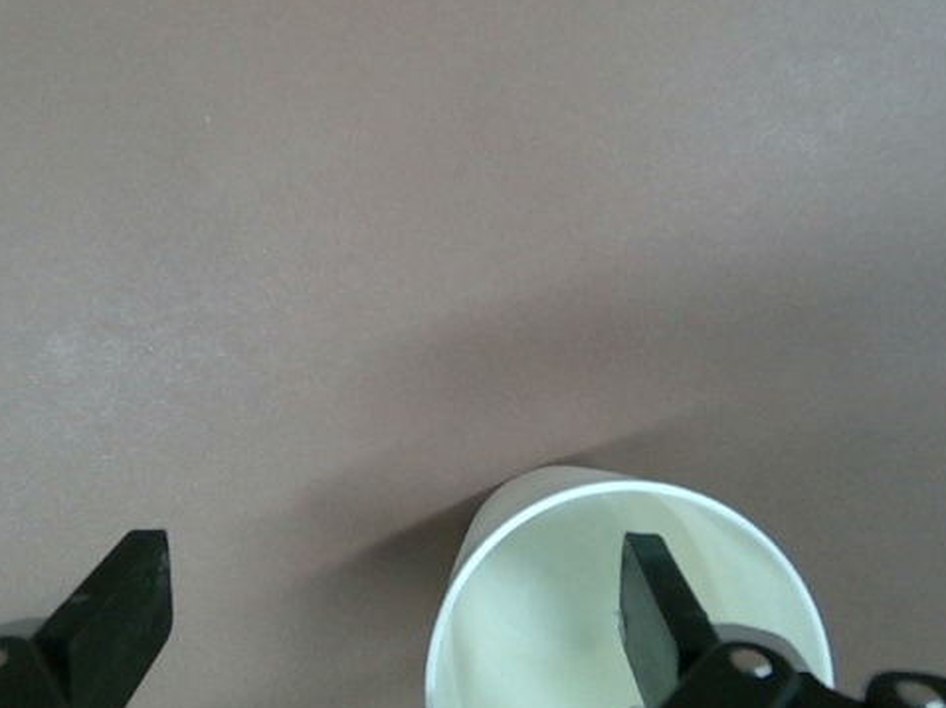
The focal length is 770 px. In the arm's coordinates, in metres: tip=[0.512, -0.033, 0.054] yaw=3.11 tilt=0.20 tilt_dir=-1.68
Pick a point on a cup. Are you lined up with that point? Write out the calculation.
Cup: pixel (527, 671)
Spot straight below the gripper: (406, 521)
Offset right in the picture ≈ 0.033 m
Offset up in the picture ≈ -0.041 m
Picture right, in the arm's axes = (cos(yaw), sin(yaw)) = (cos(3.11), sin(3.11)) = (-1.000, 0.032)
Picture up, in the arm's axes = (-sin(yaw), cos(yaw)) = (-0.032, -1.000)
Move = offset right × picture right + offset up × picture up = 0.033 × (-1.000, 0.032) + (-0.041) × (-0.032, -1.000) = (-0.032, 0.042) m
Target = tip + move = (0.512, -0.033) + (-0.032, 0.042) = (0.480, 0.009) m
Length of the move = √((-0.032)² + 0.042²) = 0.053 m
Lined up (within 0.02 m)? 0.053 ≥ 0.02, so no
